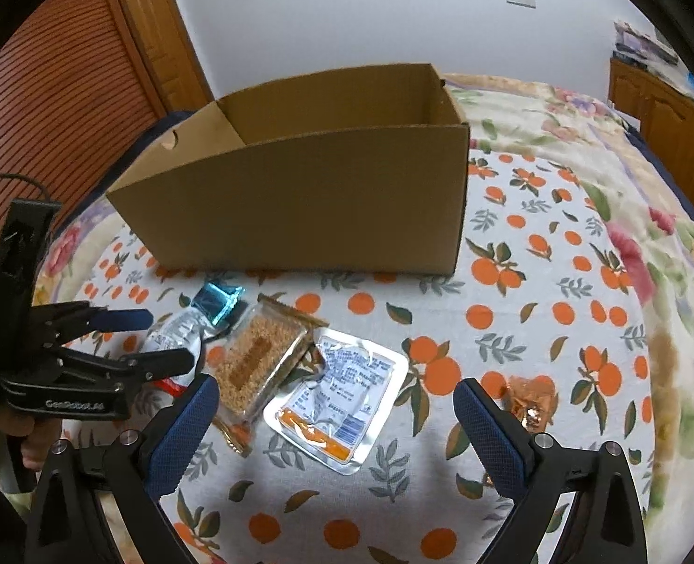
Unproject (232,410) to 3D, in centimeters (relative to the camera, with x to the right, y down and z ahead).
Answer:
(-7.5, 8.4, 16.5)

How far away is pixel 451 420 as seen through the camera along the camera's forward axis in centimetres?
15.4

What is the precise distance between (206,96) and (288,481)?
7.077 feet

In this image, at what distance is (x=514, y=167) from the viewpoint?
310mm

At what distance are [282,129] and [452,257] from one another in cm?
31.2

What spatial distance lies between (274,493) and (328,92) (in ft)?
1.379

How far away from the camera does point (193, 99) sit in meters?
1.413

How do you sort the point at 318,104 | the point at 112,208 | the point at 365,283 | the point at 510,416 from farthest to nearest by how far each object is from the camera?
the point at 112,208 → the point at 318,104 → the point at 365,283 → the point at 510,416

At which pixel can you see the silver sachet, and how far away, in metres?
(339, 397), 0.161 metres

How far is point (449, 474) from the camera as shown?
133 millimetres

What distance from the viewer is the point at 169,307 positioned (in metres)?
0.254

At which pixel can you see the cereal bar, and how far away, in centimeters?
(260, 354), 18.3 centimeters

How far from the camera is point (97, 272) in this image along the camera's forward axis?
0.334 metres

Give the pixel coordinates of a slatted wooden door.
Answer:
(49, 102)

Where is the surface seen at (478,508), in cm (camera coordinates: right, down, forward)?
(7.8, 12.9, 11.5)

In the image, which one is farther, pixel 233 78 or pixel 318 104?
pixel 233 78

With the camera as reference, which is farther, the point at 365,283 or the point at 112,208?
the point at 112,208

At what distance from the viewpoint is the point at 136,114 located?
2.075 ft

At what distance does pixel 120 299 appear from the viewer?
11.06 inches

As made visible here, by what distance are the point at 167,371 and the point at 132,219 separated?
16.7 centimetres
